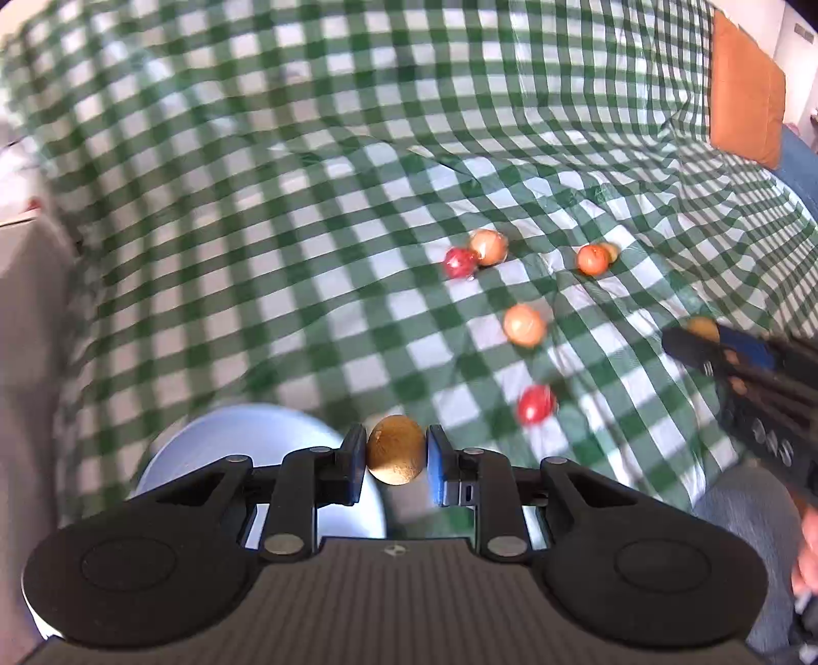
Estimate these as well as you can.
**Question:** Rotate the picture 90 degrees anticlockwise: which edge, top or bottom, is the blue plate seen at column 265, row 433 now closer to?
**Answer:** bottom

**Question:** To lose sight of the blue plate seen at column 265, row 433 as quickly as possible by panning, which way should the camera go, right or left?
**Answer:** right

